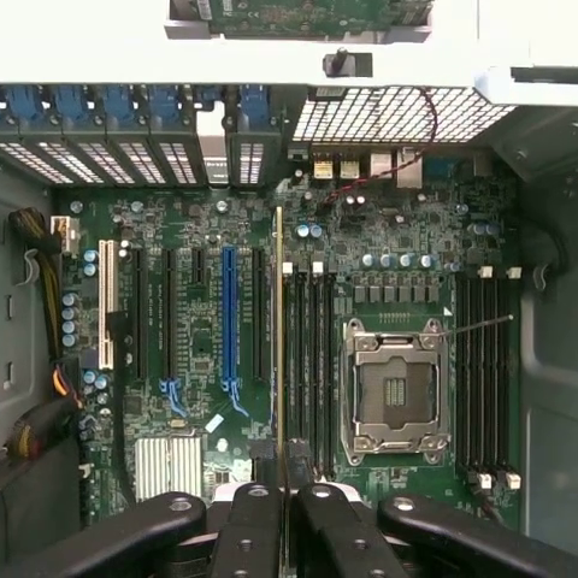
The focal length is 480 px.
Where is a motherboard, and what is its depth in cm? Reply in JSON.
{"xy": [391, 313], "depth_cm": 33.4}
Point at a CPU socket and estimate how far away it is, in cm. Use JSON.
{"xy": [394, 385], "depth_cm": 33.1}
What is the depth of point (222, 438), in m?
0.328
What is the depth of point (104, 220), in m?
0.328
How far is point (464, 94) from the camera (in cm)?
22.7
